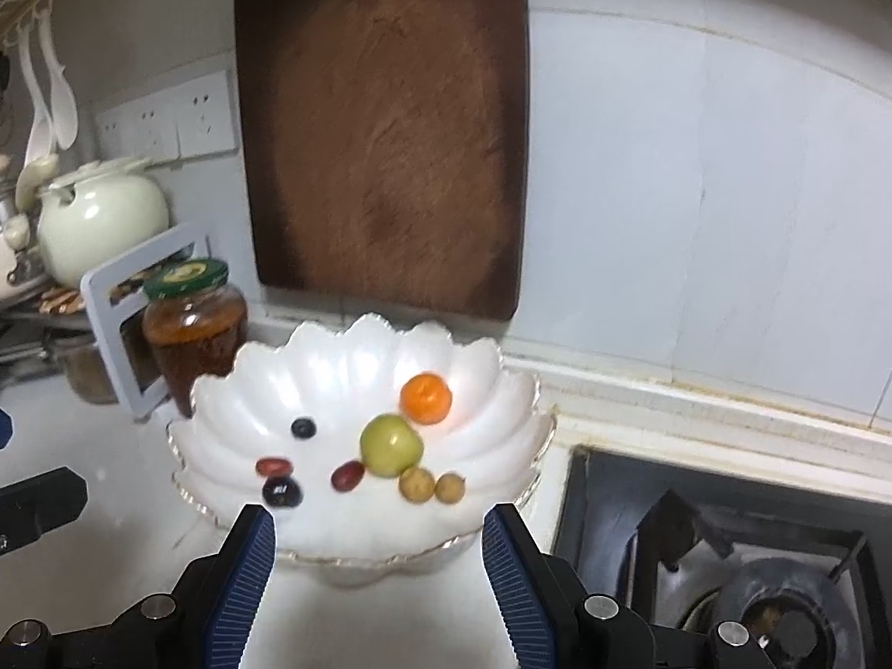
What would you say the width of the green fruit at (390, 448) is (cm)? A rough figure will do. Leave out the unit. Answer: 5
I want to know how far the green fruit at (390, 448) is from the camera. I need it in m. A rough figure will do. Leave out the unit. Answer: 0.35
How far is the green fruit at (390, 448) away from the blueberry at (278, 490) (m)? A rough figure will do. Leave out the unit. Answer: 0.09
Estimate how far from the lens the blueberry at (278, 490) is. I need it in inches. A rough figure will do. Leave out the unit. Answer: 13
